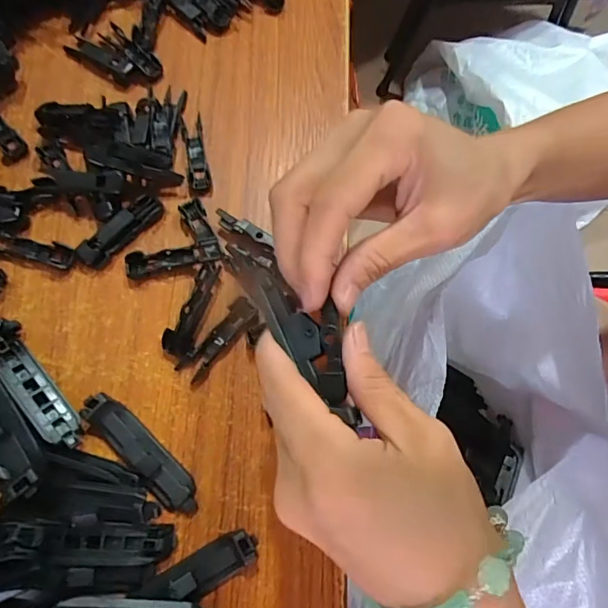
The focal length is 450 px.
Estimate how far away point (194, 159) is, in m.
0.29
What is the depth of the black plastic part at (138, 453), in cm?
23.4
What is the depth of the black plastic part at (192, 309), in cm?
26.3
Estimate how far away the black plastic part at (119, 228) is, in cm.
27.4
